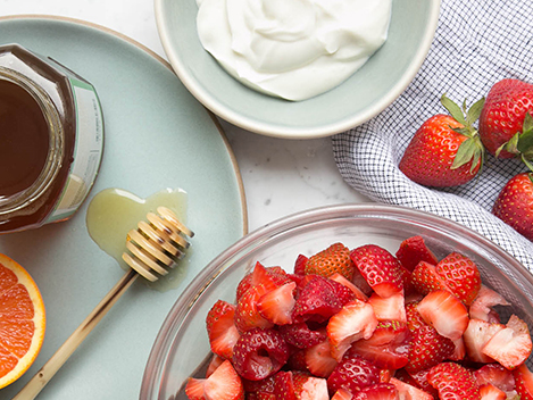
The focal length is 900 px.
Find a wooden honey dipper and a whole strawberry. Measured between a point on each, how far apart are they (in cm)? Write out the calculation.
Wooden honey dipper: pixel (142, 261), depth ≈ 42.3 cm
Whole strawberry: pixel (446, 148), depth ≈ 41.5 cm
Gap across the image ≈ 15.0 cm
Depth gap = 42.3 - 41.5 = 0.8 cm
Total distance = √(gap across the image² + depth gap²) = √(15.0² + 0.8²) = 15.0 cm
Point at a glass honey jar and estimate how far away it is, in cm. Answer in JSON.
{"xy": [8, 140], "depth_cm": 39.5}
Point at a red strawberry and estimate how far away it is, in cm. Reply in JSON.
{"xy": [521, 119], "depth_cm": 40.8}
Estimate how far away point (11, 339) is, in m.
0.43
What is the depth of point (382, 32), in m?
0.42
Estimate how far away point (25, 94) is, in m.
0.39
